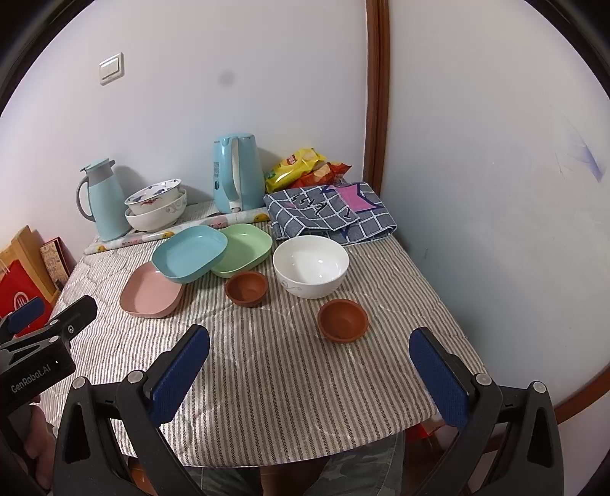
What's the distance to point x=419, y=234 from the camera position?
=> Approximately 59.8 centimeters.
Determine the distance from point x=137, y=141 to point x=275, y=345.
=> Looks like 70.1 centimeters.
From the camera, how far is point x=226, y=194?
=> I'd estimate 51.1 centimeters.
